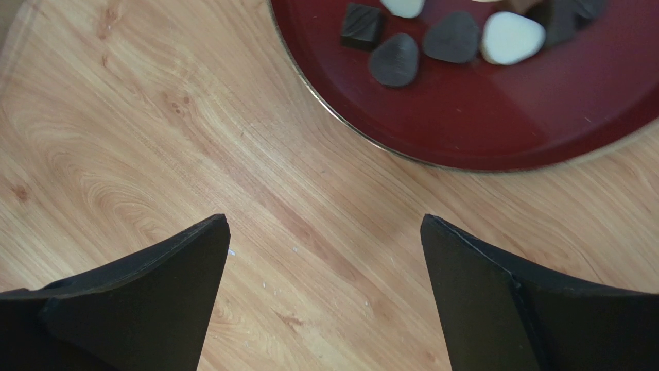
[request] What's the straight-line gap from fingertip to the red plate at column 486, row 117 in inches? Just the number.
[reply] 5.9
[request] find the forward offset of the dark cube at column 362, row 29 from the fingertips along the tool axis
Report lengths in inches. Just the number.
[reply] 5.5
